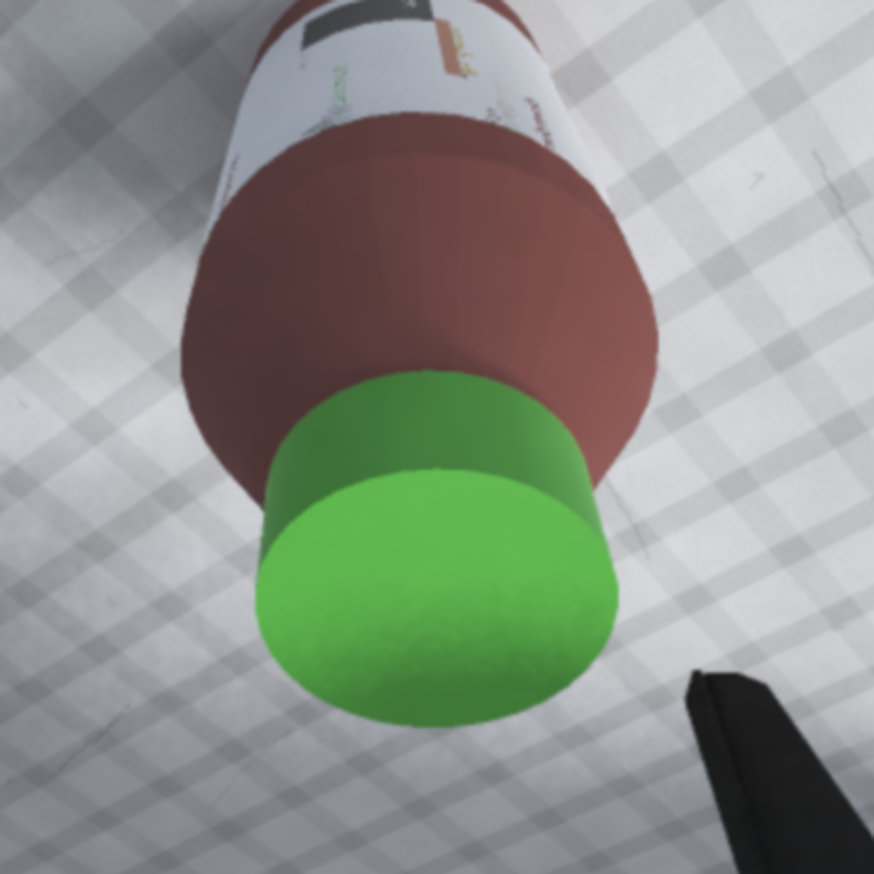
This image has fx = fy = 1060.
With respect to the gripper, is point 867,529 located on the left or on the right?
right

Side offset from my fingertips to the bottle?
0.3 inches right

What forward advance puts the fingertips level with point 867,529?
~3.5 inches

